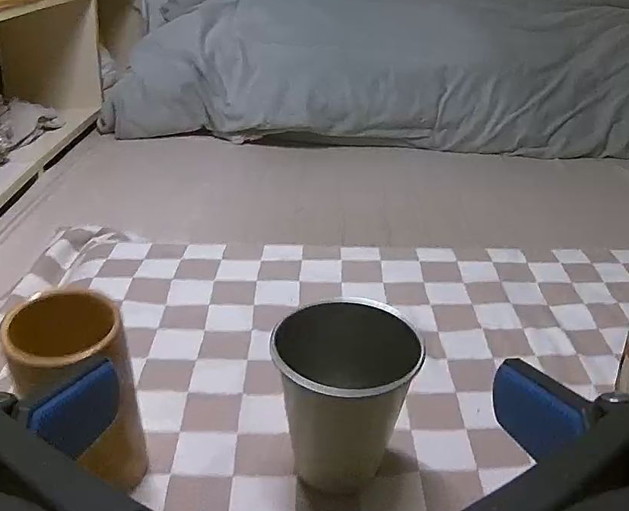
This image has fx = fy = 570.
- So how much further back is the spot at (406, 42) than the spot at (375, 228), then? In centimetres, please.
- 29.5 cm
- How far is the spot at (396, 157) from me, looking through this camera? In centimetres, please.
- 107.8 cm
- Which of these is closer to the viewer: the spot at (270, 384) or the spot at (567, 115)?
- The spot at (270, 384)
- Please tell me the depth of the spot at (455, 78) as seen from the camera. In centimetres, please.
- 109.5 cm
